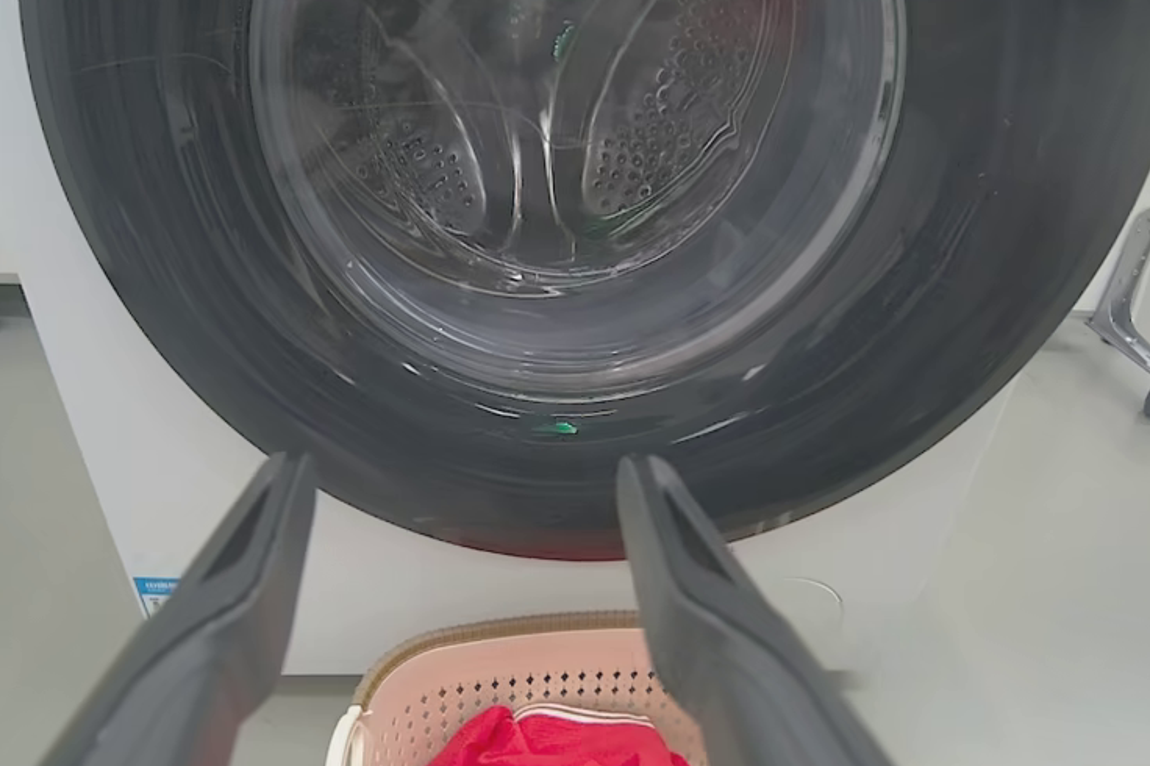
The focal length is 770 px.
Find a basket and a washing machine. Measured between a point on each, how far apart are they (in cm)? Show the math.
Basket: pixel (561, 658), depth ≈ 49.6 cm
Washing machine: pixel (567, 135), depth ≈ 41.3 cm
Gap in the image plane ≈ 31.6 cm
Depth gap = 49.6 - 41.3 = 8.3 cm
Straight-line distance = √(gap in the image plane² + depth gap²) = √(31.6² + 8.3²) = 32.7 cm
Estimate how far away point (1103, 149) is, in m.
0.284
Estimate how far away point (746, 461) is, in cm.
40.4
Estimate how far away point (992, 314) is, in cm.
33.5
